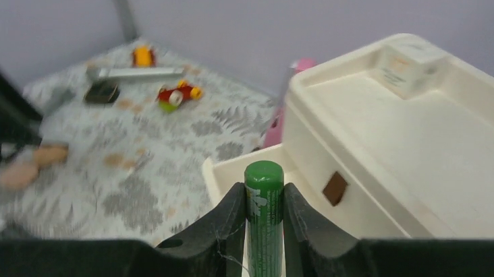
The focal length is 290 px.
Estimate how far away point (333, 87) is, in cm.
36.3
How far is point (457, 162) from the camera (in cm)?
28.7
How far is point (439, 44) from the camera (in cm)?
48.7
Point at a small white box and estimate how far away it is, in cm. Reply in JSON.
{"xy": [411, 65], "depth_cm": 32.9}
